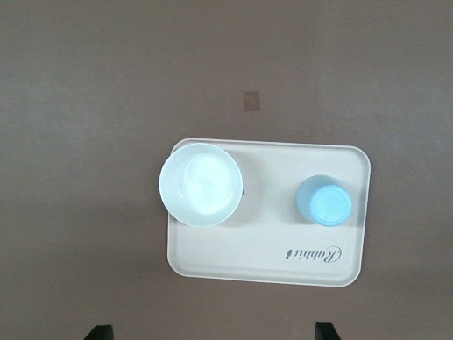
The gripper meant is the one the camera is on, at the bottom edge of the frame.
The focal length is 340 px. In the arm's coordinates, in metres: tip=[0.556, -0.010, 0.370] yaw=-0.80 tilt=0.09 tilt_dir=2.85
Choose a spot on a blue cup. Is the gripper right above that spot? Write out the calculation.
Blue cup: at (323, 201)
Going straight down, the gripper lands at: (249, 209)
Offset right in the image ≈ 0.099 m
Offset up in the image ≈ 0.025 m
Image right, in the arm's axes = (cos(yaw), sin(yaw)) = (cos(-0.80), sin(-0.80)) = (0.697, -0.717)
Image up, in the arm's axes = (-sin(yaw), cos(yaw)) = (0.717, 0.697)
Move = offset right · image right + offset up · image up = 0.099 · (0.697, -0.717) + 0.025 · (0.717, 0.697) = (0.087, -0.054) m
New position = tip + move = (0.556, -0.010) + (0.087, -0.054) = (0.643, -0.064) m
Distance to move = √(0.087² + (-0.054)²) = 0.102 m
Lined up (within 0.02 m)? 0.102 ≥ 0.02, so no
